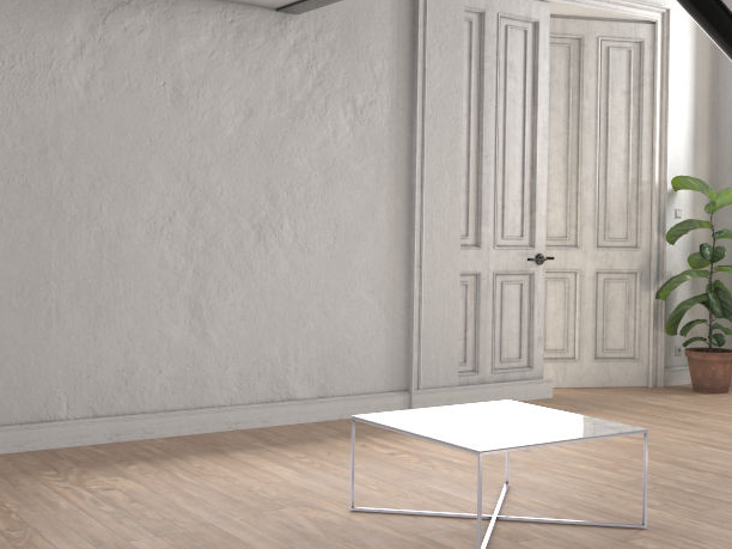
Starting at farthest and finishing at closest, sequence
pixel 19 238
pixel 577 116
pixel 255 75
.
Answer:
pixel 577 116 → pixel 255 75 → pixel 19 238

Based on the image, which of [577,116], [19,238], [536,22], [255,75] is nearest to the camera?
[19,238]

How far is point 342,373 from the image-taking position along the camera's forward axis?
660 cm

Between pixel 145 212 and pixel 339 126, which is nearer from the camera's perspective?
pixel 145 212

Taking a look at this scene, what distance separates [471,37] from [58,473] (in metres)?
3.87

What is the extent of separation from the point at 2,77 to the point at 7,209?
0.67 metres

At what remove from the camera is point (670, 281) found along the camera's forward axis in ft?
25.5

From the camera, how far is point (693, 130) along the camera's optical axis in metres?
8.27

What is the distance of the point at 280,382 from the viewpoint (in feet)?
20.9

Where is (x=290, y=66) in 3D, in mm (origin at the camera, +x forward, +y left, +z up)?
(6317, 451, 1241)

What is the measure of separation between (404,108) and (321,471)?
263cm

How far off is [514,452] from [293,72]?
101 inches

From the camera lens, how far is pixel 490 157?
7194 millimetres

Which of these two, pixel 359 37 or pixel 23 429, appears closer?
pixel 23 429

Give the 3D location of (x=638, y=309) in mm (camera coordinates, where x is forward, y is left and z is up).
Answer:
(8080, -2095, -267)

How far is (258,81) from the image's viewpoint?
6212mm

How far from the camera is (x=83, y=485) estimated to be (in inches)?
191

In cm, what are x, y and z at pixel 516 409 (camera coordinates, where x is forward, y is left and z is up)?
(458, -65, -58)

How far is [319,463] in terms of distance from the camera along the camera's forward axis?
532 cm

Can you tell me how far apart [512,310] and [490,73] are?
1.65 m

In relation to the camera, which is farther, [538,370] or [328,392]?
[538,370]

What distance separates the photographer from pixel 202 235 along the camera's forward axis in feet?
19.9

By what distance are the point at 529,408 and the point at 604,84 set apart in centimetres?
408
